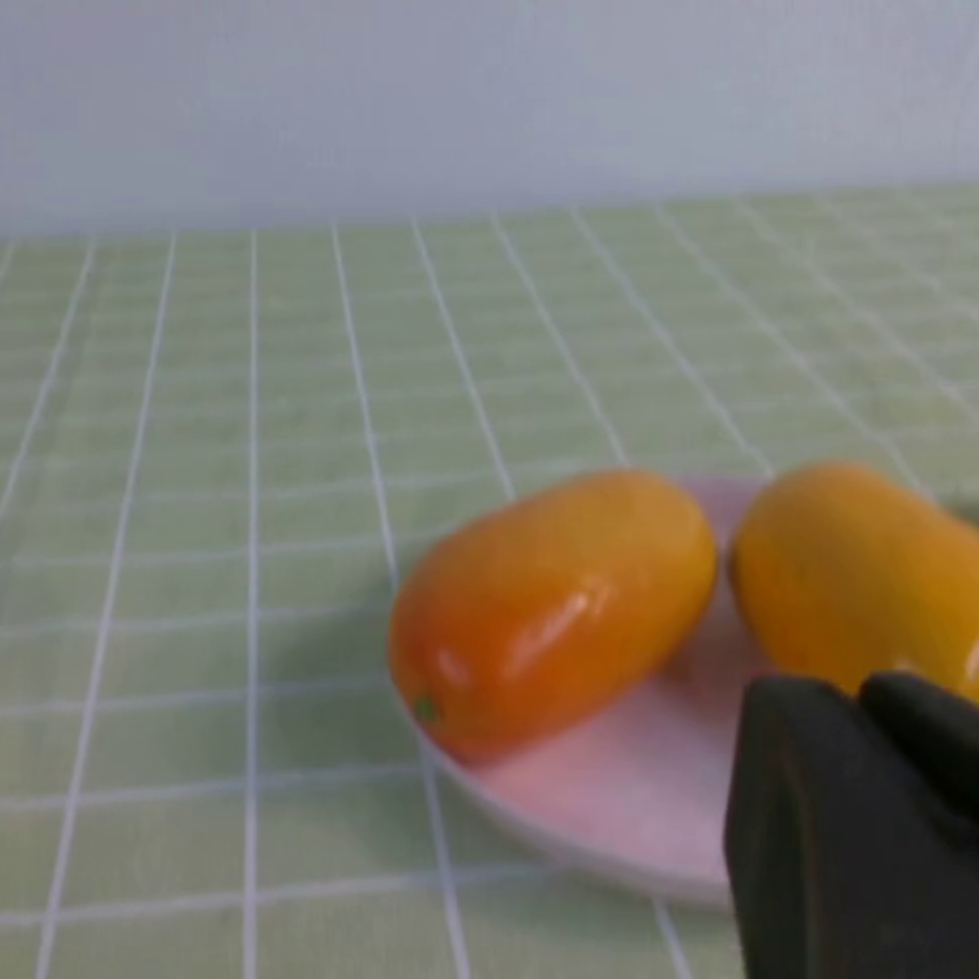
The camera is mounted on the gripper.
Operator: Image-space vertical direction needed to move the pink plate at pixel (619, 796) onto the fruit at pixel (549, 602): up or down?
Robot: up
Operator: Does the fruit at pixel (549, 602) measure under 100 millimetres across?
Robot: yes
